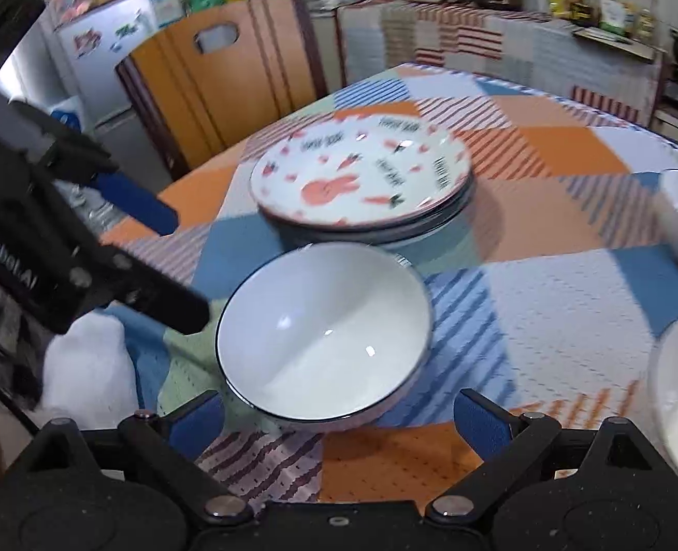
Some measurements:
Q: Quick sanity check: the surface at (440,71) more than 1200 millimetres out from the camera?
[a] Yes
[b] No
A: [b]
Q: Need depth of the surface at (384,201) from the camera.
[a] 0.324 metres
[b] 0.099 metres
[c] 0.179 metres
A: [a]
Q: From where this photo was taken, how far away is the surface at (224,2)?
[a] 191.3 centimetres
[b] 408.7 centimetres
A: [a]
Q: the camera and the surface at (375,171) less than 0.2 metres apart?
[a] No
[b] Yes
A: [a]
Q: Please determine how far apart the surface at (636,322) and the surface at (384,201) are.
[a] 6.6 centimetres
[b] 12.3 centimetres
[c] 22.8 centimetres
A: [c]
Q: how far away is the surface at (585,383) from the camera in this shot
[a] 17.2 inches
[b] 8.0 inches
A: [b]
